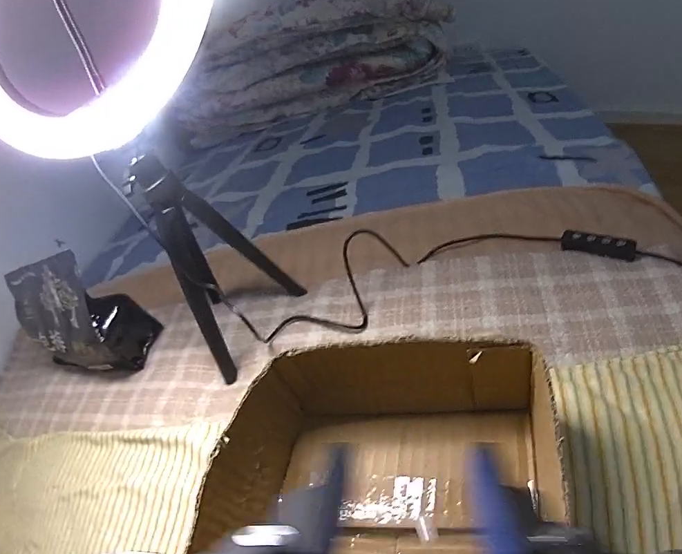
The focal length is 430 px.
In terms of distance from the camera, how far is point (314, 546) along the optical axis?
7.2 centimetres

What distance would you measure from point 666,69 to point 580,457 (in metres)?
1.625

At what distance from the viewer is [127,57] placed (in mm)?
245

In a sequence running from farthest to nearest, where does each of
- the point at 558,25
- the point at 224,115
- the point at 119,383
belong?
1. the point at 558,25
2. the point at 224,115
3. the point at 119,383

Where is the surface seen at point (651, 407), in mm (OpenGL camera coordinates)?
(187, -74, -199)

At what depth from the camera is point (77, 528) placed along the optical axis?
280 mm

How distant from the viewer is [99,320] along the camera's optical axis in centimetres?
38.4

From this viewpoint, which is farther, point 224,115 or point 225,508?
point 224,115

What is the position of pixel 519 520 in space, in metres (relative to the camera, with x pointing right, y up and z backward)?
(0.037, -0.051, -0.073)

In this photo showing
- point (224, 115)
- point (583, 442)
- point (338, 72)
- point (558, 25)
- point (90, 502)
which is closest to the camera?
point (583, 442)

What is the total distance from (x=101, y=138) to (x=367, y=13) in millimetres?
750

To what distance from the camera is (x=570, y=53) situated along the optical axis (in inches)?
46.60

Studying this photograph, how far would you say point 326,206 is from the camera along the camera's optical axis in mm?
580

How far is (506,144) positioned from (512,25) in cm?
94.0

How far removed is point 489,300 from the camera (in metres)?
0.324

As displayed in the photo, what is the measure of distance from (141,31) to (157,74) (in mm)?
36

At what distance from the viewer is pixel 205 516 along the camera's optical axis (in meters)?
0.192

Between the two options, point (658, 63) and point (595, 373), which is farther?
point (658, 63)

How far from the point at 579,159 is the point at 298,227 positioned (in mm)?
386

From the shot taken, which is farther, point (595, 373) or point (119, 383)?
point (119, 383)

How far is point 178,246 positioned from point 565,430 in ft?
1.038

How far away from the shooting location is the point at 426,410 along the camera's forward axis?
0.833ft

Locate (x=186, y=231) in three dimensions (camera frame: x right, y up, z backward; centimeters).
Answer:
(-13.1, 4.1, -34.5)
